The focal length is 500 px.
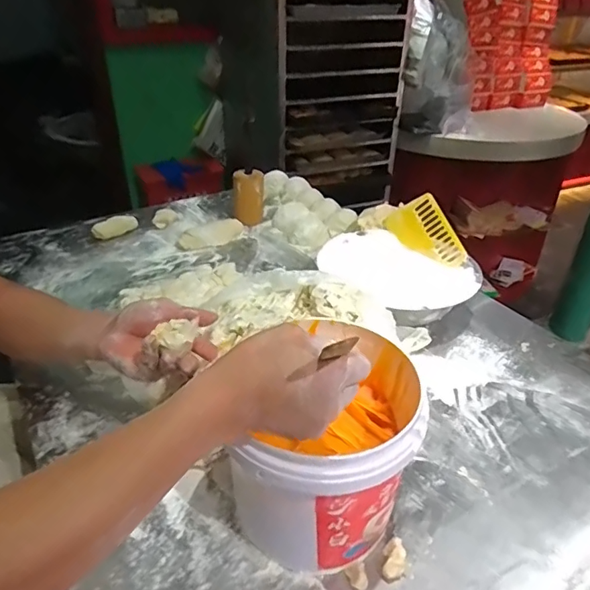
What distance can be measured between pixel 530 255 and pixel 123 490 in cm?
246.8

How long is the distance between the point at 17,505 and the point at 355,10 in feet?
5.692

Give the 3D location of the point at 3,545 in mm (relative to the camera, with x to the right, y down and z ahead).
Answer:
(-174, 150, 300)

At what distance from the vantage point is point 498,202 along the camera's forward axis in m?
2.155

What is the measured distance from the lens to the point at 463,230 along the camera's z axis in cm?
207.6

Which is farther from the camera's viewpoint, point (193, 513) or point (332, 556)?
point (193, 513)

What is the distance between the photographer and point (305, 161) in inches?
71.75

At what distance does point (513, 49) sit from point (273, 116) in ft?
4.023

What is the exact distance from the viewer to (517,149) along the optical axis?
77.30 inches

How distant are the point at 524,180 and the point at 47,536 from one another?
2.193 meters

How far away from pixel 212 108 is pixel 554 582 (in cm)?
217.2

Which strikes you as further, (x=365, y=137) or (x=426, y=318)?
(x=365, y=137)

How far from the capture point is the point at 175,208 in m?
1.282

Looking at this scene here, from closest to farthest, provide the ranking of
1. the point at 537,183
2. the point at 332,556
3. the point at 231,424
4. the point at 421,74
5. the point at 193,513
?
the point at 231,424
the point at 332,556
the point at 193,513
the point at 421,74
the point at 537,183

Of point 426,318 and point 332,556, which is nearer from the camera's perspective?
point 332,556

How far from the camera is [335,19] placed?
1618 mm

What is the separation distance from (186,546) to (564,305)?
1.950 meters

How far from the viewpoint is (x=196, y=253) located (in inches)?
43.03

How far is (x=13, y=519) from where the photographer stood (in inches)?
12.09

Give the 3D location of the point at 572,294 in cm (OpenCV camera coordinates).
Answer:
(112.3, -0.1, 203.6)

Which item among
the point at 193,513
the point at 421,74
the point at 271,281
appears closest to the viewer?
the point at 193,513

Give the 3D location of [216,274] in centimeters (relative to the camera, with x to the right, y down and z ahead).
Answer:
(-15.1, -3.9, 96.4)

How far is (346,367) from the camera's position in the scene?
1.270 feet
